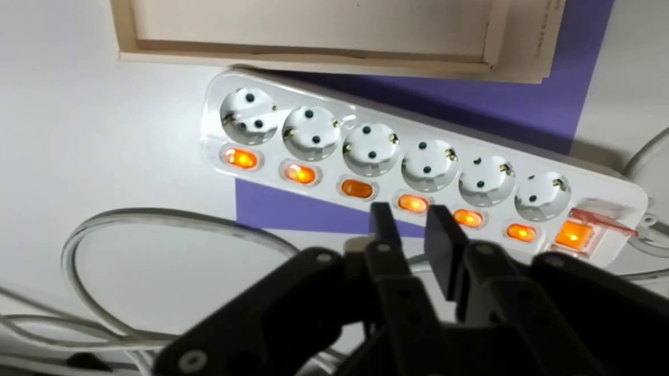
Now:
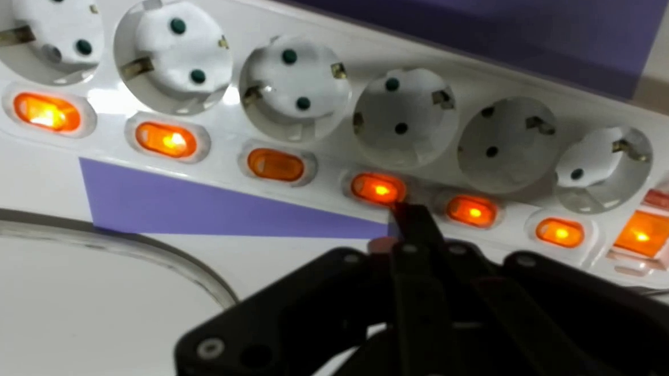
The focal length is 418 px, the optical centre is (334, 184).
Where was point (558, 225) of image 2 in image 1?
[519, 228]
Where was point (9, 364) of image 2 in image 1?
[165, 315]
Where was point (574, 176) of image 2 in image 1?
[531, 199]
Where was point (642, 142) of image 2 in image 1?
[565, 181]
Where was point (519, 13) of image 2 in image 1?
[496, 105]
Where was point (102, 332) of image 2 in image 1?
[229, 294]
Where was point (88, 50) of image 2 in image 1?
[260, 125]
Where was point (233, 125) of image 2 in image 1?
[335, 166]
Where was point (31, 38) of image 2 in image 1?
[233, 119]
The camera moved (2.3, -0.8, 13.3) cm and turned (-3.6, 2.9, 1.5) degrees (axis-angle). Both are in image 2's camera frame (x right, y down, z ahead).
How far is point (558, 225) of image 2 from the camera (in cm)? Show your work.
Same point in image 1: (519, 228)
Lens distortion: small
Without the rotation = (519, 228) rotated by (3.6, -2.9, -1.5) degrees = (494, 196)
Disparity in x = 494 − 558 = -64 px
Pixels from centre = 494 − 334 = 160 px
Depth = (focal length × move right − pixels from centre × move ahead) / disparity = (418 × 2.3 − 160 × 13.3) / (-64) = (961.4 − 2128) / (-64) = -1166.6 / (-64) = 18.2 cm
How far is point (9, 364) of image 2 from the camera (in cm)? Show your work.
Same point in image 1: (165, 315)
Lens distortion: small
Without the rotation = (165, 315) rotated by (3.6, -2.9, -1.5) degrees = (146, 294)
Disparity in x = 146 − 9 = 137 px
Pixels from centre = 146 − 334 = -188 px
Depth = (focal length × move right − pixels from centre × move ahead) / disparity = (418 × 2.3 − (-188) × 13.3) / 137 = (961.4 − (-2500.4)) / 137 = 3461.8 / 137 = 25.3 cm
